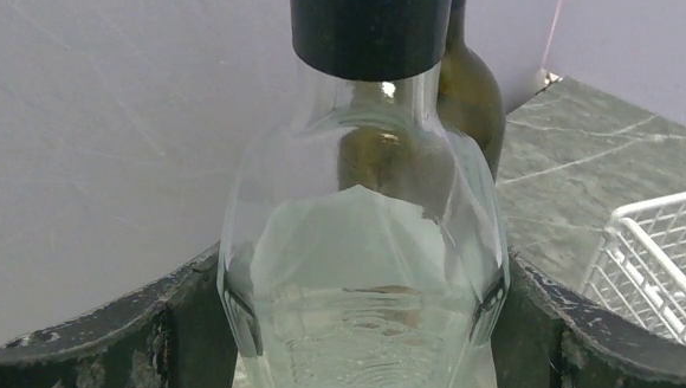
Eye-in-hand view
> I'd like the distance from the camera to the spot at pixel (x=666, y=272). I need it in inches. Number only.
7.7
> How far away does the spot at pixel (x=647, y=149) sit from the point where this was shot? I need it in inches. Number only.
19.3
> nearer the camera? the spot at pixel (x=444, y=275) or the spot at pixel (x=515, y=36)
spot at pixel (x=444, y=275)
